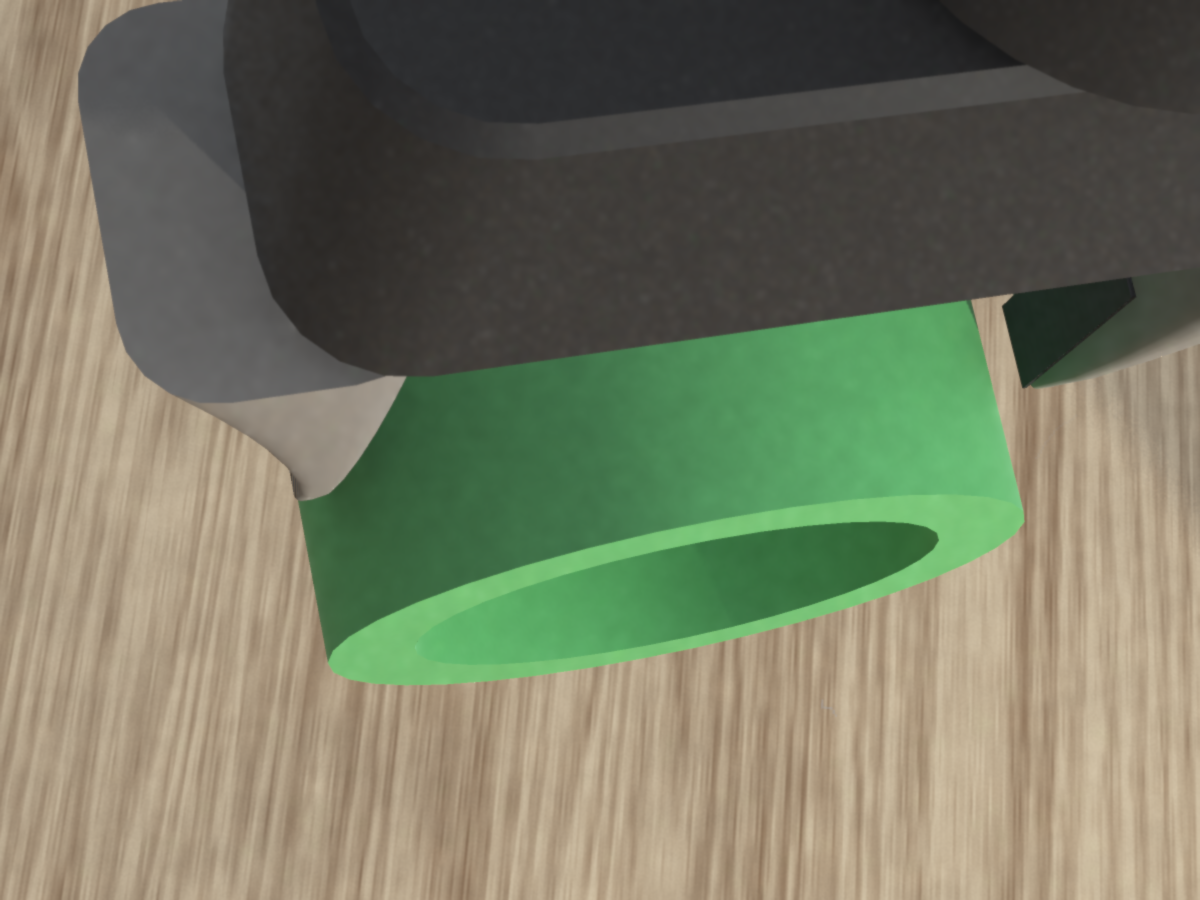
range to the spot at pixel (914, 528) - 39.7 centimeters
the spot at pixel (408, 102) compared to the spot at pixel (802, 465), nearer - The spot at pixel (408, 102)
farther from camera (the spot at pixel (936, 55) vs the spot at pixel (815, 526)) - The spot at pixel (815, 526)
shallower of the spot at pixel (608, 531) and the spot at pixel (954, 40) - The spot at pixel (954, 40)
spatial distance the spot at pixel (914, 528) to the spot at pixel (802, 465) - 6.1 centimeters
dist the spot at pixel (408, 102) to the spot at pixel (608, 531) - 14.6 centimeters
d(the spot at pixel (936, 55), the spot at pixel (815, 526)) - 21.6 centimeters
